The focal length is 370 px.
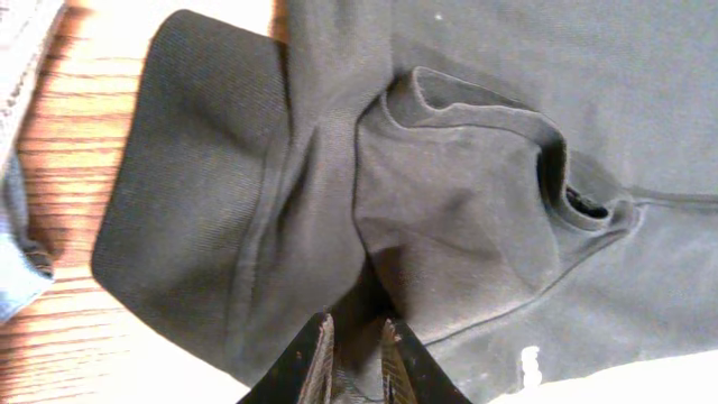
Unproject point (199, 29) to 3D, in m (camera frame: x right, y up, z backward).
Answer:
(-0.064, 0.069, -0.143)

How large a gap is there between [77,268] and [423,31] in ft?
0.596

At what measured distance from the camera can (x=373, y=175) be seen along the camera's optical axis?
0.566ft

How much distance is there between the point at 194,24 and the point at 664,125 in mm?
267

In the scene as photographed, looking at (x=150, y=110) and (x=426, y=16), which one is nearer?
(x=150, y=110)

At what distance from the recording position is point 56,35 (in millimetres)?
131

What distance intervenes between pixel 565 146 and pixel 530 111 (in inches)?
1.08

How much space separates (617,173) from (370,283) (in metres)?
0.169

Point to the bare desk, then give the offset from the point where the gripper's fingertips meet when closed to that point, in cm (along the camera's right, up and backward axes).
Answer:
[67, 134], offset (-11.1, 6.0, -4.3)

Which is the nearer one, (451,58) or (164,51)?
(164,51)

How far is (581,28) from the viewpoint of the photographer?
0.631ft

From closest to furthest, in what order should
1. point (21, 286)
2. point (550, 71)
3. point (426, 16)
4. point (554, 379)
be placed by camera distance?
point (21, 286) < point (426, 16) < point (550, 71) < point (554, 379)

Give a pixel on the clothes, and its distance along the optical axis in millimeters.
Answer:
(471, 168), 182 millimeters

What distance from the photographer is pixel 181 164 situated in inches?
5.88

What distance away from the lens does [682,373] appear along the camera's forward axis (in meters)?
0.280

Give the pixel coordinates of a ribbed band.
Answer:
(192, 168)

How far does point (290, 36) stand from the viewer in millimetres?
151

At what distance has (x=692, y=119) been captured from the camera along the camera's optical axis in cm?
22.8

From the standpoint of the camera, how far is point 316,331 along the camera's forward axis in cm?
8.0

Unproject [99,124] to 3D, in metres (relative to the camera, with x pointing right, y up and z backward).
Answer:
(-0.101, 0.031, -0.140)
